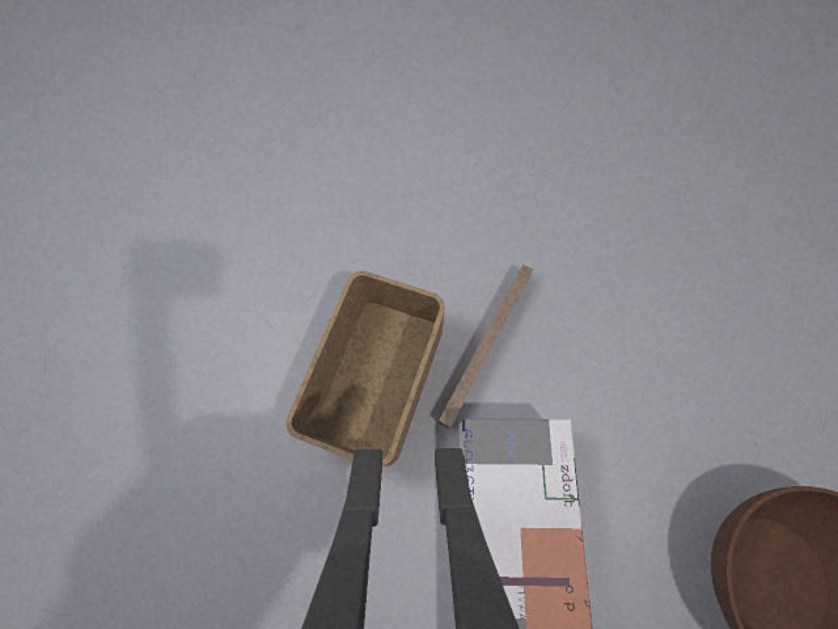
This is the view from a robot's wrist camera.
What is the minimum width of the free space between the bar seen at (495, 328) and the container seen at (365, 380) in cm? ~1.8 cm
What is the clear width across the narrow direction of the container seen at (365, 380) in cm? ~6.1 cm
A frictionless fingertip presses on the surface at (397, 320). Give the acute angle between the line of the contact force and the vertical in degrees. ~0°
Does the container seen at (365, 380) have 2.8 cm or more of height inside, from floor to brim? yes
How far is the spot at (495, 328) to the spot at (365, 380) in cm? ~10.2 cm
